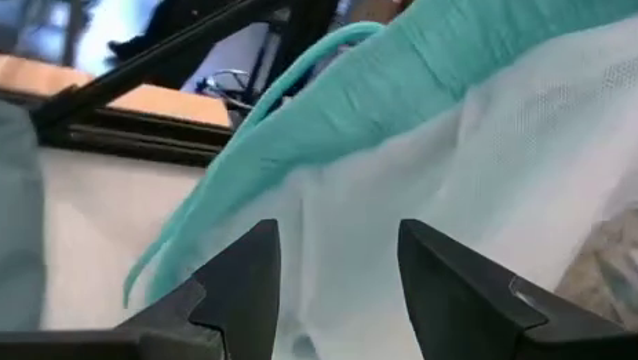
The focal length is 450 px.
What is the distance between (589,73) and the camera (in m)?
0.141

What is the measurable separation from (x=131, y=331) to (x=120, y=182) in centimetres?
41.7

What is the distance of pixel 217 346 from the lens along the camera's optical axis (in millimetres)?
56

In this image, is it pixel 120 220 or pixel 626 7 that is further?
pixel 120 220

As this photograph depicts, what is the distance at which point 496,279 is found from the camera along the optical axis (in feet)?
0.245

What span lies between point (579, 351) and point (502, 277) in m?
0.027

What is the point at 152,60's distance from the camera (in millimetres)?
400

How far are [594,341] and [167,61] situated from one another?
417 millimetres

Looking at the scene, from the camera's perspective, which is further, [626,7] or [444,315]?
[626,7]

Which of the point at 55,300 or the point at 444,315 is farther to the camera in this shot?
the point at 55,300

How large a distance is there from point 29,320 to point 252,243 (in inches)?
9.50

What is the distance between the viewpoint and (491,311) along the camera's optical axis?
2.60 inches

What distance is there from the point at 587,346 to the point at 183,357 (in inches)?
1.63

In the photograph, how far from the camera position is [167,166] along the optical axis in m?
0.468

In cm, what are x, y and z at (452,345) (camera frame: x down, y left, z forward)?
(2.8, -2.3, 7.9)

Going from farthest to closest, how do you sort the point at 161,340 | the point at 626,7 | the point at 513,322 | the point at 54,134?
the point at 54,134 > the point at 626,7 > the point at 513,322 > the point at 161,340

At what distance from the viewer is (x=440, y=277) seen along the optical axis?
82 millimetres

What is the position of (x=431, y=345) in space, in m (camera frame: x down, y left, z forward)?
(0.032, -0.022, 0.088)

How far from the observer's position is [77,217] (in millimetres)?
358

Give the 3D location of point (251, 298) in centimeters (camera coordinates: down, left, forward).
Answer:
(2.0, 1.1, 7.4)

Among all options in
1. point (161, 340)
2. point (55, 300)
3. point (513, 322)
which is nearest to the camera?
point (161, 340)

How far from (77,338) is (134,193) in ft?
1.334

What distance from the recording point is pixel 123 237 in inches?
14.32
